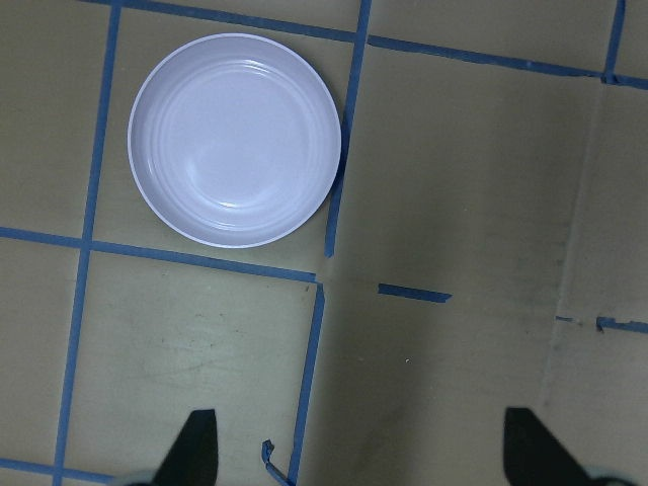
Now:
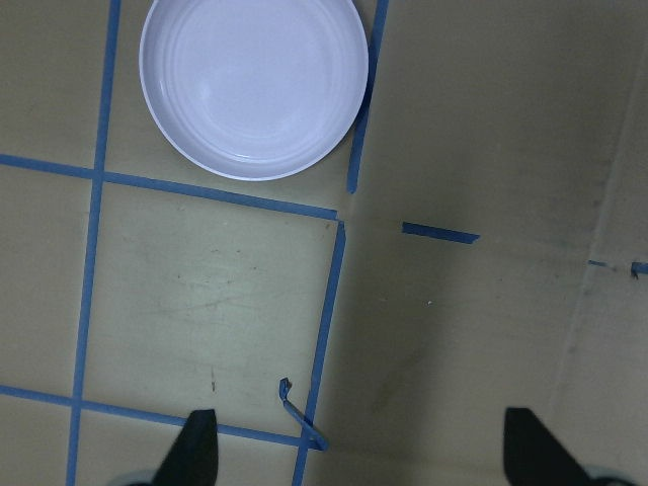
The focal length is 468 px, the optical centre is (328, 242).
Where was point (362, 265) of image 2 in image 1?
[341, 326]
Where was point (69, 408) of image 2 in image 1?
[50, 477]
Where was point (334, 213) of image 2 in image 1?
[313, 276]
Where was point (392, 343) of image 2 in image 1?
[372, 402]
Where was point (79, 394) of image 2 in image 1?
[61, 462]
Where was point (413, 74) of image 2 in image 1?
[383, 147]
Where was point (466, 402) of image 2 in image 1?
[447, 459]
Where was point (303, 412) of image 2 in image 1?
[286, 474]
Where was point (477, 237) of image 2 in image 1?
[449, 296]
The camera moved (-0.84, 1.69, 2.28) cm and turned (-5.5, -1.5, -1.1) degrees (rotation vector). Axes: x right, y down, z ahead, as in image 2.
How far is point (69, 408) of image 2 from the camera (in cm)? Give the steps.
Same point in image 1: (50, 477)
Lens distortion: small
Corrected for the turn = (50, 477) rotated by (5.5, 1.5, 1.1) degrees = (73, 415)
Parallax in y = 415 - 408 = 7 px, too small to triangulate
Estimated depth: about 49.1 cm
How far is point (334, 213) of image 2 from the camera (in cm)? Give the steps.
Same point in image 1: (313, 276)
Lens distortion: small
Corrected for the turn = (313, 276) rotated by (5.5, 1.5, 1.1) degrees = (325, 231)
Parallax in y = 231 - 213 = 18 px
Pixels from centre = 231 - 242 = -11 px
Depth = (focal length * move down - pixels from centre * move ahead) / parallax = (468 * 1.69 - (-11) * 2.28) / 18 = (790.92 - (-25.08)) / 18 = 816 / 18 = 45.3 cm
